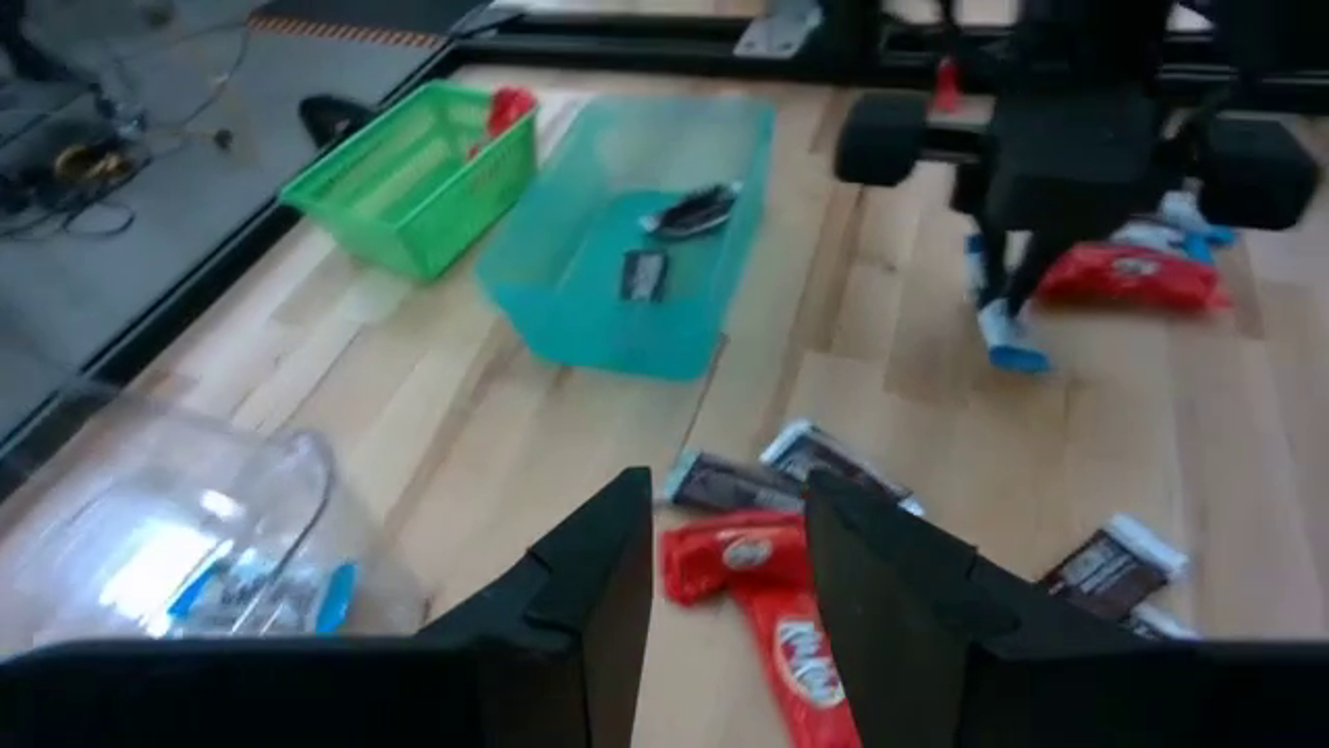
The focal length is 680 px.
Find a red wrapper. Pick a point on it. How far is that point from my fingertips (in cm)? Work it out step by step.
Where the fingertips would meet: at (732, 497), depth ~ 11.0 cm
Red wrapper: at (744, 547), depth ~ 27.6 cm
Forward = object depth - fingertip depth = 27.6 - 11.0 = 16.6 cm
Right of the fingertips ~ 2.0 cm
Down from the fingertips ~ 5.0 cm
Straight-line distance = sqrt(forward**2 + right**2 + down**2) = sqrt(16.6**2 + 2.0**2 + 5.0**2) = 17.5 cm
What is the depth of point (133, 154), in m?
2.45
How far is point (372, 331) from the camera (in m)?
0.42
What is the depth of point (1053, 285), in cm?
36.8
